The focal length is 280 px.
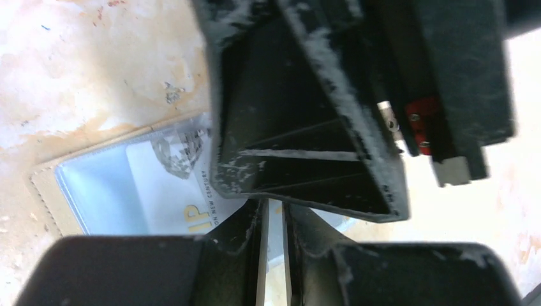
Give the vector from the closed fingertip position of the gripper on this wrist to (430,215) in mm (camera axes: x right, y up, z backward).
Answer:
(127, -31, -74)

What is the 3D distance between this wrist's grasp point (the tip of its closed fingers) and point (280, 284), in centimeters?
6.8

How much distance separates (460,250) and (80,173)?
0.157 m

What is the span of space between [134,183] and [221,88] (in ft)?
0.312

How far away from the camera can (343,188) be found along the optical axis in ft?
0.280

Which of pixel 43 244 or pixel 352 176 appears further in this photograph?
pixel 43 244

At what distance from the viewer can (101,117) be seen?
5.54 inches

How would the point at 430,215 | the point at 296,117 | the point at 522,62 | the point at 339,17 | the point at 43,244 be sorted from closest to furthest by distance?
the point at 339,17
the point at 296,117
the point at 43,244
the point at 430,215
the point at 522,62

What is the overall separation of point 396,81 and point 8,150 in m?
0.165

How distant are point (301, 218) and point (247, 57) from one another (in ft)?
0.184

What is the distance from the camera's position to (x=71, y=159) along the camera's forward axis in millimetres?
135

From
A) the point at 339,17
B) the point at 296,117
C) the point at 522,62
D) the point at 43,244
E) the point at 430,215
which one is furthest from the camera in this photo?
the point at 522,62

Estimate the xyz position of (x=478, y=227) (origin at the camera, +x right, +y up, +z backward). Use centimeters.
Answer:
(18.2, -6.7, -24.4)

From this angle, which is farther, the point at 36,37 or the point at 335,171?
the point at 36,37

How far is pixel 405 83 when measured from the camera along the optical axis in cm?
6.2

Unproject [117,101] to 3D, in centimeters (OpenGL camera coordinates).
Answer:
(-8.3, 2.7, -14.4)

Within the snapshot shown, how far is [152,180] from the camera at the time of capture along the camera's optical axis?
144 mm

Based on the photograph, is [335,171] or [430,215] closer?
[335,171]

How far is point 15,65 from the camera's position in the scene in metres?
0.129

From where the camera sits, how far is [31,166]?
0.424 feet

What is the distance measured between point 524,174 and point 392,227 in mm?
176

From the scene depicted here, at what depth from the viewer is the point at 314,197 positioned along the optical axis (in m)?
0.091

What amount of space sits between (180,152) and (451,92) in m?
0.129

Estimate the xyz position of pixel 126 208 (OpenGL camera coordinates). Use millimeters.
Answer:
(-76, -28, -140)

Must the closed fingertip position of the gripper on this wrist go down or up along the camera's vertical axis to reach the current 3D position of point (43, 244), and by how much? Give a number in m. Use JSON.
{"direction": "down", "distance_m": 0.024}

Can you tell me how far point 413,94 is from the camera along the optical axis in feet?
0.207

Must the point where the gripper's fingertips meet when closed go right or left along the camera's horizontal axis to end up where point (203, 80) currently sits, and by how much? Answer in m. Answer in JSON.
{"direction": "left", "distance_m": 0.042}
